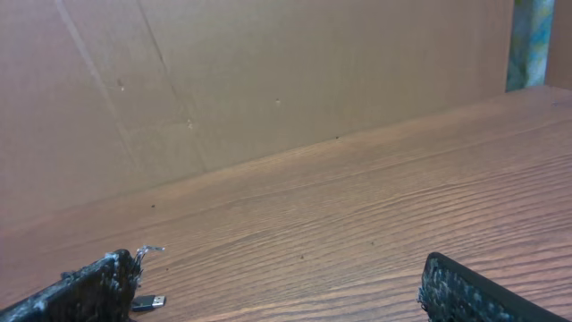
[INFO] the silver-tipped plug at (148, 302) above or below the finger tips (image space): Below
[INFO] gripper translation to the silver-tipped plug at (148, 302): Left by 6.3 inches, then down by 8.9 inches, then forward by 6.6 inches
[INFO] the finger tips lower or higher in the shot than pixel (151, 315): Higher
